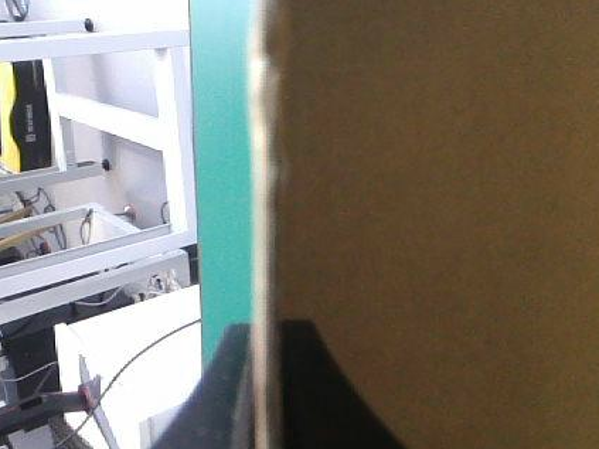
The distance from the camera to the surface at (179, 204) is 2133 millimeters.
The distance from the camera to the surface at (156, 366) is 1544 millimeters.
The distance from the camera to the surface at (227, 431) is 83 millimeters.
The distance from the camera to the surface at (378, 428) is 85 millimeters.
